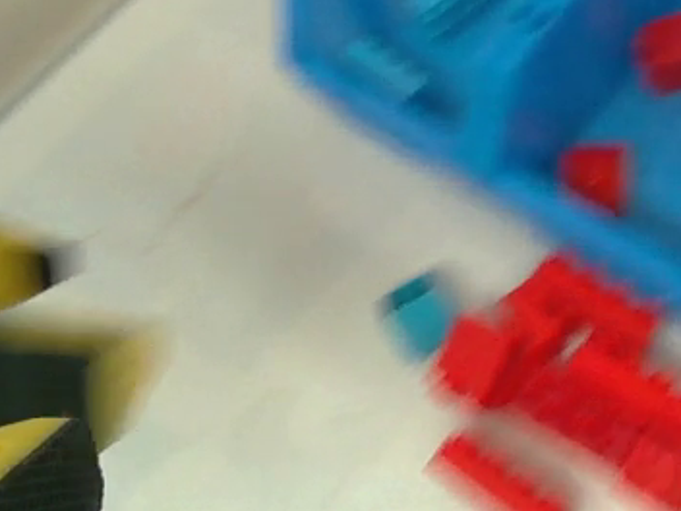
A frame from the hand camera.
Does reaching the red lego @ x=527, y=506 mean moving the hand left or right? right
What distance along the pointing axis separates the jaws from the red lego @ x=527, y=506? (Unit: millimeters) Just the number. 171
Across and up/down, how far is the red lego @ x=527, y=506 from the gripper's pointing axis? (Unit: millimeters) 63 to the right and 209 down
